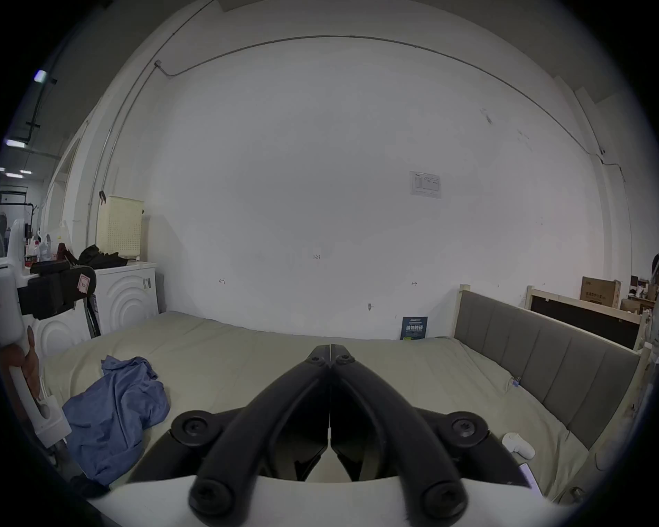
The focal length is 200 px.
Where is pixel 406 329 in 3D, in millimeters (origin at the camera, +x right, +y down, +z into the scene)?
(497, 425, 1158)

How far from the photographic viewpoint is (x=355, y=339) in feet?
3.649

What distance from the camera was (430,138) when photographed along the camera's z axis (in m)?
1.077

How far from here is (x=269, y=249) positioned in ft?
3.880

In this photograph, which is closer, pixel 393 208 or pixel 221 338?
pixel 221 338

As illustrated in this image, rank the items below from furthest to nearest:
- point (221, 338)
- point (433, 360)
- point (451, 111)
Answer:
point (451, 111)
point (221, 338)
point (433, 360)

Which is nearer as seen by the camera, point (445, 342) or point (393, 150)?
point (445, 342)

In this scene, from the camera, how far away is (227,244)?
119.8 cm

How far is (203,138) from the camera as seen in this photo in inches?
46.18

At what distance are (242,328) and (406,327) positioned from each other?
1.050 metres

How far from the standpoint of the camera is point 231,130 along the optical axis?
115.8cm

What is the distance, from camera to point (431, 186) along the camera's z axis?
3.618ft

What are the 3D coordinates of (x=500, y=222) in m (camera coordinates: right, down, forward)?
(1.270, -0.308, 1.076)

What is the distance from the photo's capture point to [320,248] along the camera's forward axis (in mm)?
1165

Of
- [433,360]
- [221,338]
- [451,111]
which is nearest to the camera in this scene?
[433,360]

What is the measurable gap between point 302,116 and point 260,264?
107.0cm

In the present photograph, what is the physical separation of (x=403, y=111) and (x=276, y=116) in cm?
92.5

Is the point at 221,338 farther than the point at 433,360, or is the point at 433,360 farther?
the point at 221,338

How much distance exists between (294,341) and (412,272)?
0.807 metres

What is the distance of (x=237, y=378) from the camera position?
2.003ft

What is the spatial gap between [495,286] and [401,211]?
3.018 feet

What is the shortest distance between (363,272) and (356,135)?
35.13 inches

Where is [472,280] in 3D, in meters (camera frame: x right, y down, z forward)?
(0.984, 0.113, 1.113)
